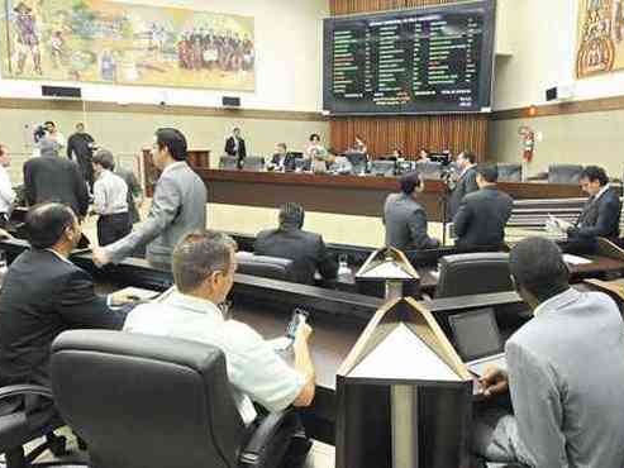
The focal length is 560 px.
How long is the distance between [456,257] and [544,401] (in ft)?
5.13

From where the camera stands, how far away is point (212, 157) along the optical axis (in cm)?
1310

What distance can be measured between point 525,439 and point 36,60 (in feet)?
38.7

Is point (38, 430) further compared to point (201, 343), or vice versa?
point (38, 430)

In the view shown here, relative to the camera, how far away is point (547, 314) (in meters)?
1.49

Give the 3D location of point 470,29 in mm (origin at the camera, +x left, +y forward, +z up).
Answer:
(-3222, 11092, 4164)

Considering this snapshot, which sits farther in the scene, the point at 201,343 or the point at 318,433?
the point at 318,433

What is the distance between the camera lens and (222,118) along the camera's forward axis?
42.7ft

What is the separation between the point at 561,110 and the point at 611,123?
1310mm

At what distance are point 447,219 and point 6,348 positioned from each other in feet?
19.1

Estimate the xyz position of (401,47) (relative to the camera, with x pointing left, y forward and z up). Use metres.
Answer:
(-1.96, 11.98, 4.07)

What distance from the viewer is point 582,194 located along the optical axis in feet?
21.8

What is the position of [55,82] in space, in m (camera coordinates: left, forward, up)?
(4.96, 11.23, 2.93)

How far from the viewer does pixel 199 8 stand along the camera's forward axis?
1246 centimetres

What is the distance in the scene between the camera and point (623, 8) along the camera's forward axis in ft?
25.8

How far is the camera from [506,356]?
1.45 meters

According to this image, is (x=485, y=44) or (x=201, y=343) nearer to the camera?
(x=201, y=343)

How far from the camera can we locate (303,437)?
197cm

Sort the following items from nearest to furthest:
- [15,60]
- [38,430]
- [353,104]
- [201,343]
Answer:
[201,343] < [38,430] < [15,60] < [353,104]

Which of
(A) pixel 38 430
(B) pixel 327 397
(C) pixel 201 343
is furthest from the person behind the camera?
(A) pixel 38 430

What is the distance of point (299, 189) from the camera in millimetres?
9605

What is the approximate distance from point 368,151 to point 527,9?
4.54 m

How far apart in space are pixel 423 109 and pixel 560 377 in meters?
11.2
